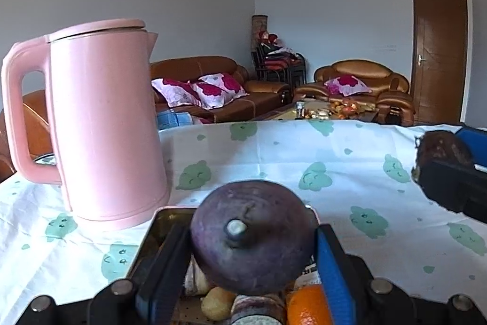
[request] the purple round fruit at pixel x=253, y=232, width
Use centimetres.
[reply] 5 cm
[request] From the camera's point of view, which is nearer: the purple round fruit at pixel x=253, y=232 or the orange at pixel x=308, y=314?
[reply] the purple round fruit
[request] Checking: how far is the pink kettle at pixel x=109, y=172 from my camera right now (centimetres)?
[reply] 29 cm
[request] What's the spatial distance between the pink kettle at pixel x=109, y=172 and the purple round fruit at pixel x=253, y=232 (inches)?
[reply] 10 in
